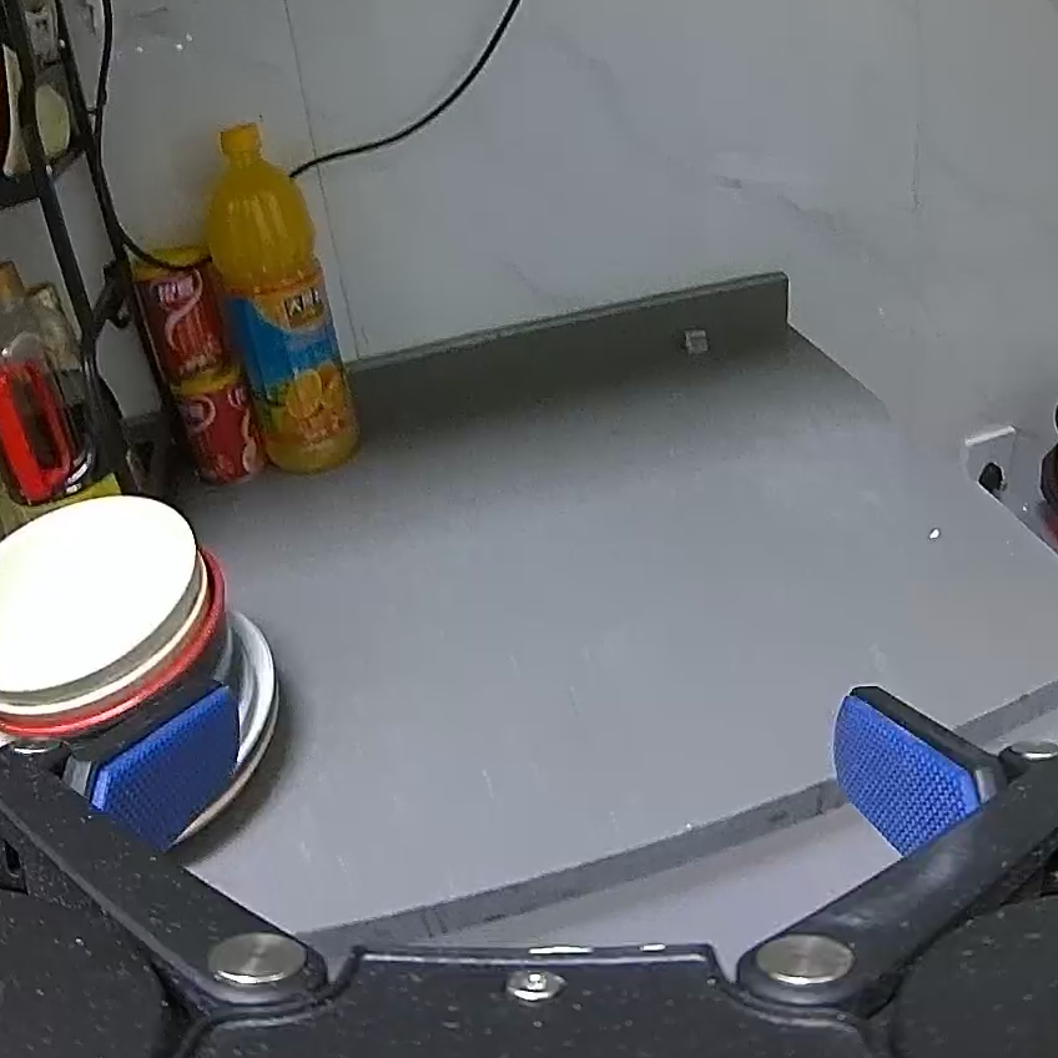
Which side of the image has the red can at [220, 423] in it, left or right?
Answer:
left
If something struck the white bowl at [60, 609] on its right as seen in the photo, would the white bowl at [60, 609] move toward the middle or the edge of the frame?
Answer:
the edge
A hand reaching in from which edge of the photo is less likely to knock the orange juice bottle at [261, 231], right or left?
Answer:
right
